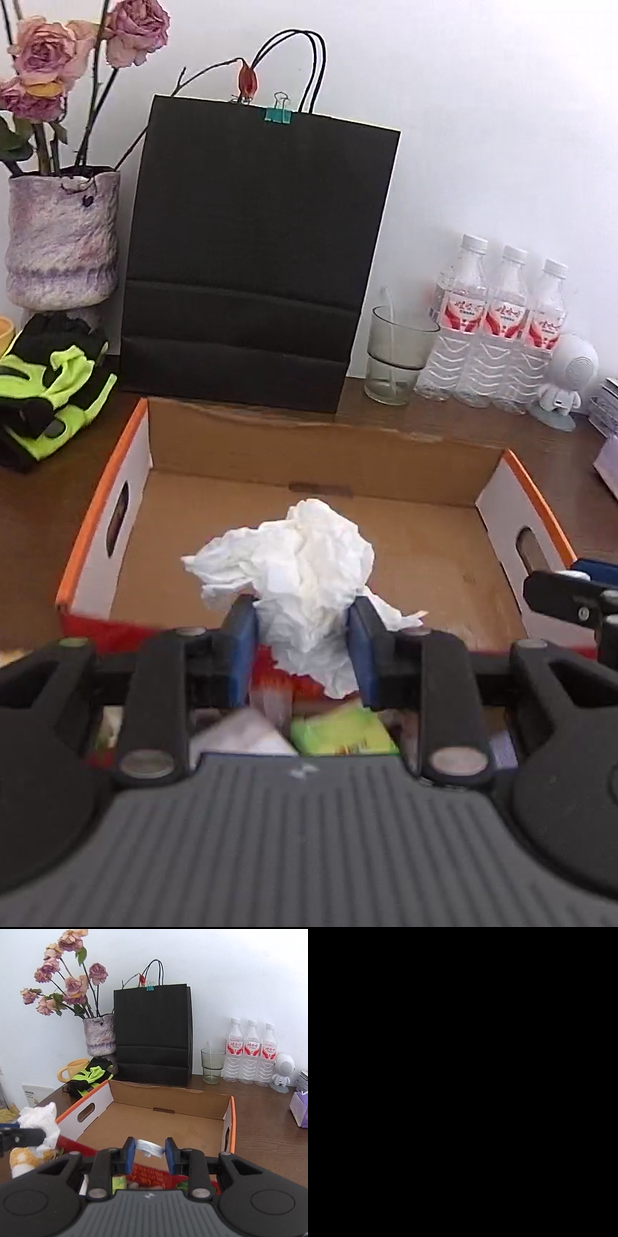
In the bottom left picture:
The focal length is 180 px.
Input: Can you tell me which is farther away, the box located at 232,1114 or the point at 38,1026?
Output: The point at 38,1026.
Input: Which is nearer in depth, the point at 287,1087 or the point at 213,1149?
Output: The point at 213,1149.
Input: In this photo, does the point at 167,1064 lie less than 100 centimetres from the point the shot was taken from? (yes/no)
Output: Yes.
